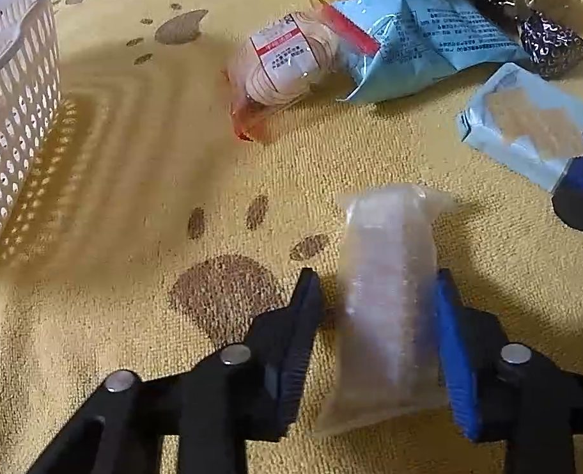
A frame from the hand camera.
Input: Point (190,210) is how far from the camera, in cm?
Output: 15.9 centimeters
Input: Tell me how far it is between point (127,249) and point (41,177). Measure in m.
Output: 0.085 meters
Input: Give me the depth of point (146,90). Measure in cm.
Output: 20.4 centimeters
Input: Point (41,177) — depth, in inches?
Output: 7.3 inches
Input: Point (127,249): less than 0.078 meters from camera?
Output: No
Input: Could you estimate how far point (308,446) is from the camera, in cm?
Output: 10.9 centimeters
